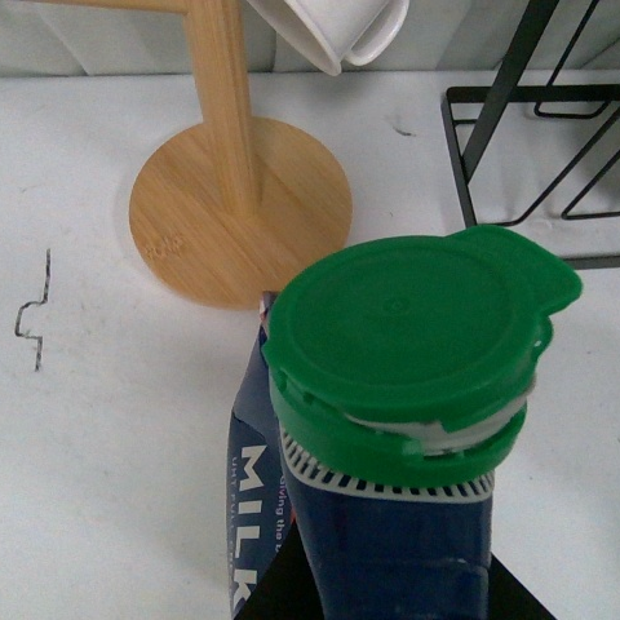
Which is closer to where the photo was taken from, the small white cup near (330, 31) or the green cap near (423, 332)?
The green cap is in front.

Tell me how wide the green cap near (423, 332) is.
Maybe 31mm.

